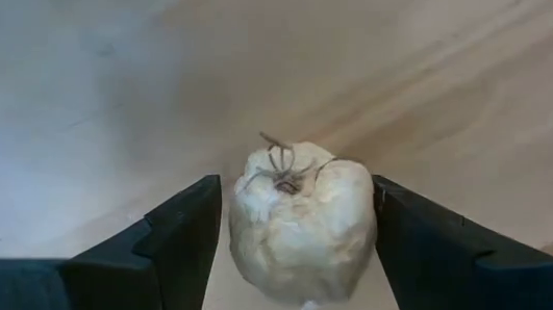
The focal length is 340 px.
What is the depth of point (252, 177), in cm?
9.9
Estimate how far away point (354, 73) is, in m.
0.104
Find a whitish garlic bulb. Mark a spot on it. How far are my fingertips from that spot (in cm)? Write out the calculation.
Where the fingertips would meet: at (298, 192), depth ~ 11.0 cm
Whitish garlic bulb: at (298, 215), depth ~ 9.0 cm
Ahead = object depth - fingertip depth = 9.0 - 11.0 = -2.0 cm
Right of the fingertips ~ -0.2 cm
Down from the fingertips ~ 0.3 cm
Straight-line distance = sqrt(ahead**2 + right**2 + down**2) = sqrt((-2.0)**2 + (-0.2)**2 + 0.3**2) = 2.0 cm
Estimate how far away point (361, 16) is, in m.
0.099
